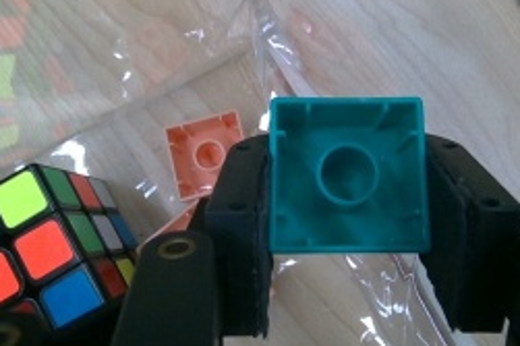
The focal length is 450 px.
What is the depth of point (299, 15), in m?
0.219
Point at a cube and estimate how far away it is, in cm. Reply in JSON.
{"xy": [1, 262], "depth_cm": 13.7}
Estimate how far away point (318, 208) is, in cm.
9.6
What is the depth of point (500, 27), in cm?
22.3
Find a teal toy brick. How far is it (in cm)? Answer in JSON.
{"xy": [349, 175], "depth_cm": 9.9}
